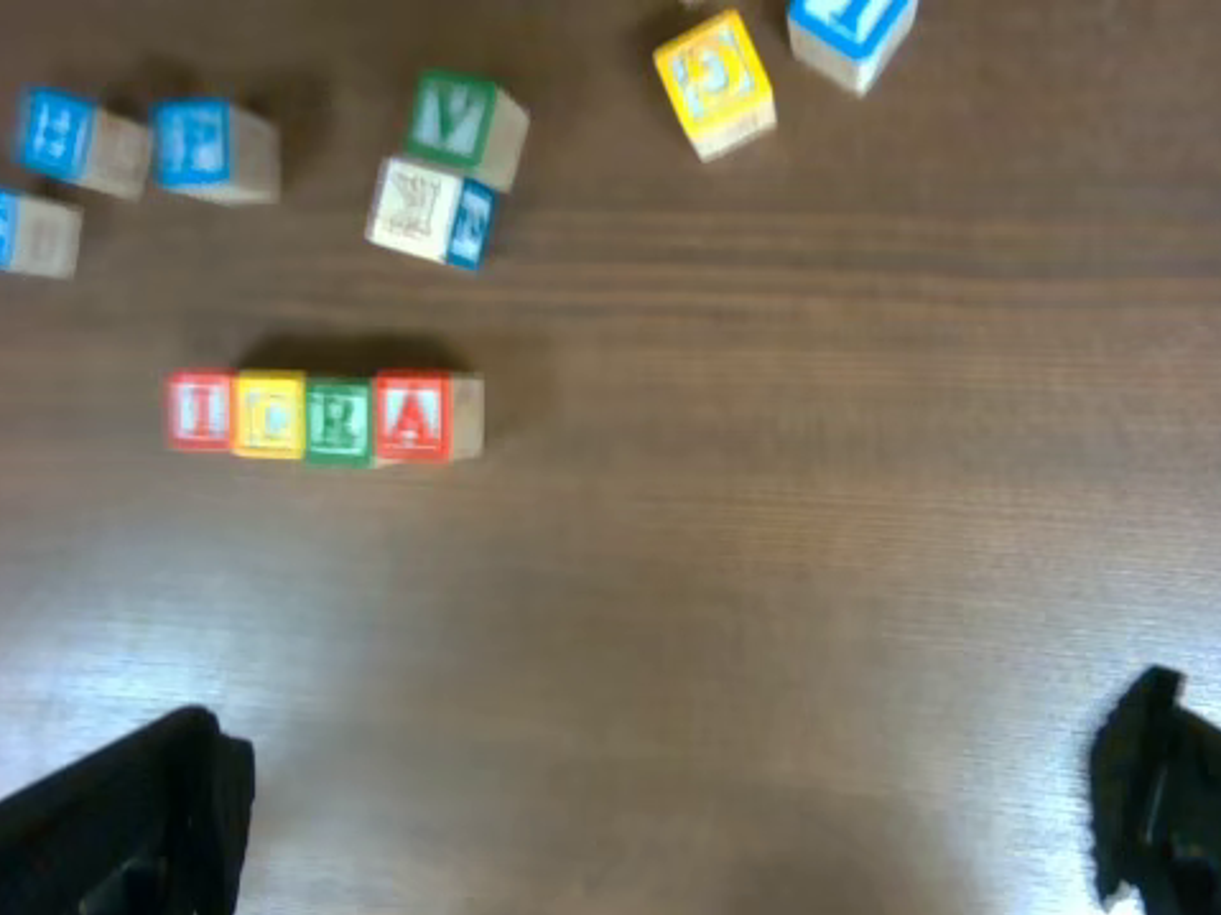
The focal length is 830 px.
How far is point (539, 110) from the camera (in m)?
0.31
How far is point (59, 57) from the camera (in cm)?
35.8
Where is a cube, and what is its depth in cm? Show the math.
Location: (11, 230)
Edges: (5, 271), (18, 193)
Apparent span = √((18 - 5)² + (271 - 193)²) = 79 px
Physical span ≈ 3.2 cm
Depth = focal length × physical span / apparent span = 830 × 3.2 / 79 = 33.6 cm
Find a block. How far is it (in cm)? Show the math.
Location: (707, 62)
Edges: (673, 107), (760, 64)
Apparent span = √((760 - 673)² + (107 - 64)²) = 97 px
Physical span ≈ 3.0 cm
Depth = focal length × physical span / apparent span = 830 × 3.0 / 97 = 25.7 cm
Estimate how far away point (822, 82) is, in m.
0.29
